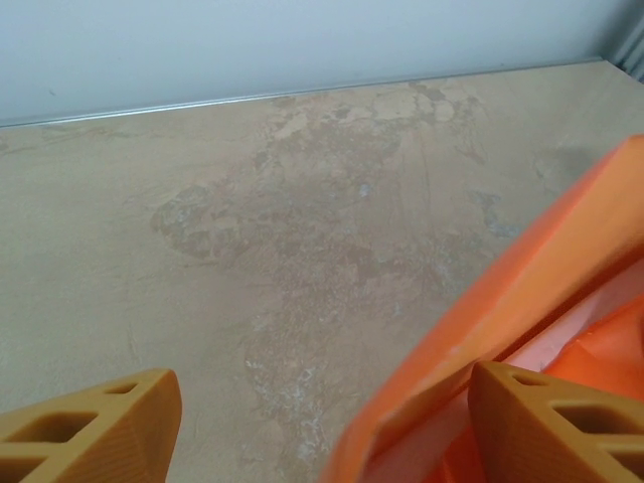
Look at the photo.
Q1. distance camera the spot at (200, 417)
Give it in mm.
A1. About 220 mm.

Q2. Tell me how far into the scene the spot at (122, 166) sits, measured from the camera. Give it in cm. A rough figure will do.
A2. 34 cm.

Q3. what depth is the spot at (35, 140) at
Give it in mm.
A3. Maybe 344 mm.

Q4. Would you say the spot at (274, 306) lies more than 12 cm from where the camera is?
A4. Yes.

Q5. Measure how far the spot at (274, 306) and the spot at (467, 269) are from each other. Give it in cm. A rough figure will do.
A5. About 15 cm.

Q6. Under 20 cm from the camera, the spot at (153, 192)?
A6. No.

